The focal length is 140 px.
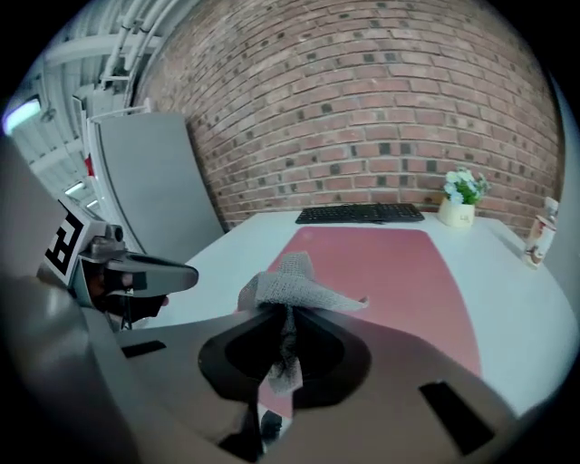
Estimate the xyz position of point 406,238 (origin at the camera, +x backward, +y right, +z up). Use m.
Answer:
(-0.296, 0.305, -0.008)

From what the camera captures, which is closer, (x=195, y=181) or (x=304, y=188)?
(x=304, y=188)

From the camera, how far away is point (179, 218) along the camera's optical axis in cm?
62.1

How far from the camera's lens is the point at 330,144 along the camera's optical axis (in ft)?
1.48

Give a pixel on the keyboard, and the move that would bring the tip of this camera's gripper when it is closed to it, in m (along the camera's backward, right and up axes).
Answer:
[359,214], offset (-0.323, 0.239, 0.125)

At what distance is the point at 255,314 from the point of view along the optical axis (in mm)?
81

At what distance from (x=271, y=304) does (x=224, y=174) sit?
2.767ft

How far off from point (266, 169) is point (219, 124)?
0.39m

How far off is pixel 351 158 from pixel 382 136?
0.14 m

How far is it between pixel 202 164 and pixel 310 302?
1029 mm

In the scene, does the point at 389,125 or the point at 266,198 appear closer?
the point at 389,125

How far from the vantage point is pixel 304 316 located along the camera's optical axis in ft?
0.28

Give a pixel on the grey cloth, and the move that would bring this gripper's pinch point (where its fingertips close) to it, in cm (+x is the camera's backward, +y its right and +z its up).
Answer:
(290, 286), offset (0.7, 0.7, 1.4)

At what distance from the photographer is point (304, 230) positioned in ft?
1.49

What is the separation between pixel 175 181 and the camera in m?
0.58

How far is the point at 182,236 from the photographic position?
2.097 ft

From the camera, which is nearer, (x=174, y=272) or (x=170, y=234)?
(x=174, y=272)

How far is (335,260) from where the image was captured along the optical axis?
0.978ft

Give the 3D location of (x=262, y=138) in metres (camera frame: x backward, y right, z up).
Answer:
(-0.532, -0.127, 0.439)
